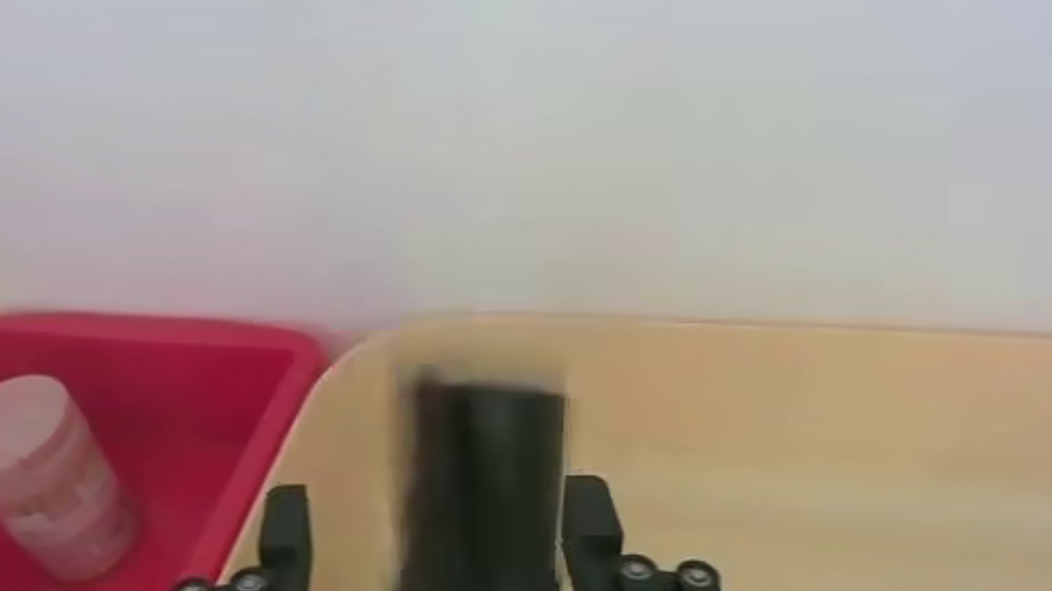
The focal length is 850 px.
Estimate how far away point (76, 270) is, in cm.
38.4
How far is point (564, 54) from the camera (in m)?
0.242
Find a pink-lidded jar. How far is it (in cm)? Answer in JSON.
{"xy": [22, 448], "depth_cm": 31.2}
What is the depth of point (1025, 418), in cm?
27.0
